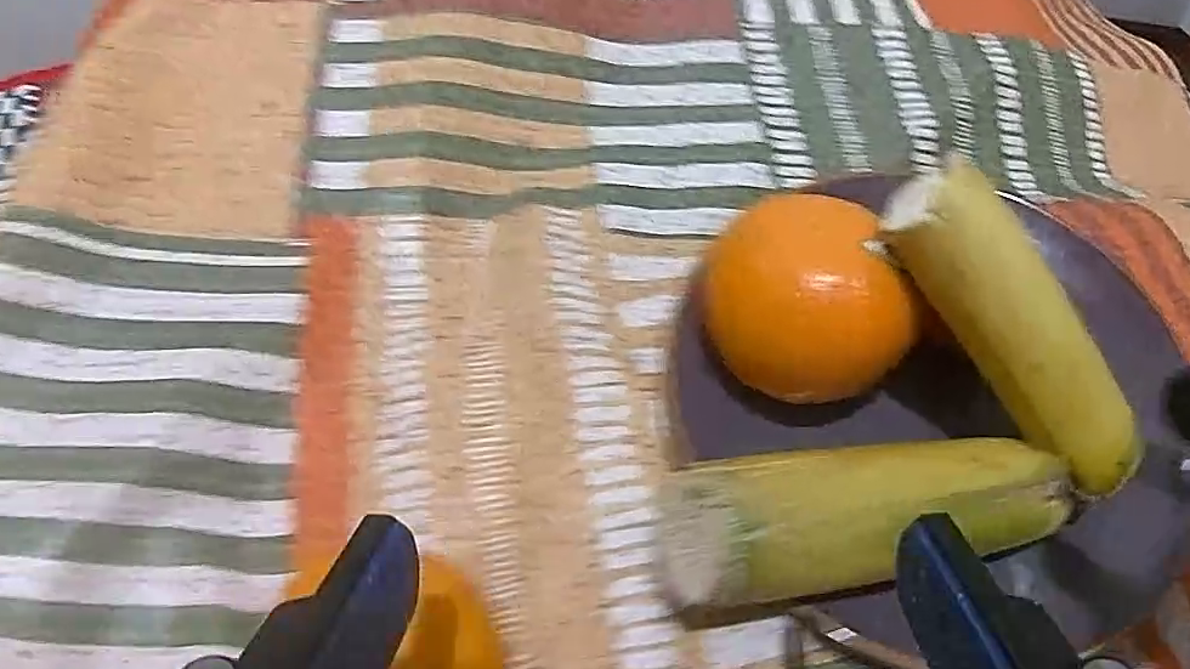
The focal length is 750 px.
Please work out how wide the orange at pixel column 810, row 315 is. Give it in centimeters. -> 5.7 centimeters.
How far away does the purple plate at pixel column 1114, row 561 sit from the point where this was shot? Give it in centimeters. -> 19.4 centimeters.
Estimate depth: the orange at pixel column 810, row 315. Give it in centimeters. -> 20.4 centimeters.
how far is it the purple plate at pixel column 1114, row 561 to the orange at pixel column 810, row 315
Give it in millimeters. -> 127 millimeters.
